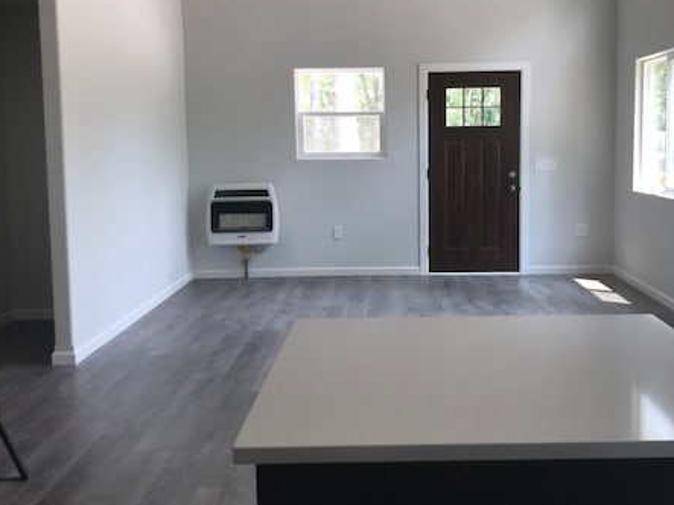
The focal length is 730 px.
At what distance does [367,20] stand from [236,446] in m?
6.63

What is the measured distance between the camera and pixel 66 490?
3.05 metres

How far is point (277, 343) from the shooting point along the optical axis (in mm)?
5101

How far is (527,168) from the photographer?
722cm

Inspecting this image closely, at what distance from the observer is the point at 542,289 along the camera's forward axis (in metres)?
6.60

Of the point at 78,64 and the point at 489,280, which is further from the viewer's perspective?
the point at 489,280

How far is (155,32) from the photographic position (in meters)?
6.50

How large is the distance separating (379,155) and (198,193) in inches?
74.0

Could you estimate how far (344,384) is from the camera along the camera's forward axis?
1375 mm

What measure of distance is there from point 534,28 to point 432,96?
3.96 ft

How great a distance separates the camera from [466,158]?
7281mm

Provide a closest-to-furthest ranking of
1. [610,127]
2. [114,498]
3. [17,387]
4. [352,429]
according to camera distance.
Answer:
[352,429]
[114,498]
[17,387]
[610,127]

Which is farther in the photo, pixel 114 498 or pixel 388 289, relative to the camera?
pixel 388 289

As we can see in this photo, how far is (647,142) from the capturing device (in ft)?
21.2

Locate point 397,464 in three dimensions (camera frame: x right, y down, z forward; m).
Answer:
(0.09, 0.31, 1.10)

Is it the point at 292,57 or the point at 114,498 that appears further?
the point at 292,57

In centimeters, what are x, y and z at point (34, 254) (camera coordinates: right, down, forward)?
(-236, 1, 595)

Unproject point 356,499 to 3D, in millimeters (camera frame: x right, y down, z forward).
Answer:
(31, 368, 1108)

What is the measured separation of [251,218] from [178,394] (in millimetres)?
3380

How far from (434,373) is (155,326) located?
4586mm

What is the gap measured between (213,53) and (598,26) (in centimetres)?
383

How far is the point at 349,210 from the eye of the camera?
24.6 ft

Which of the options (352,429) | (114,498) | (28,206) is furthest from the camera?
(28,206)
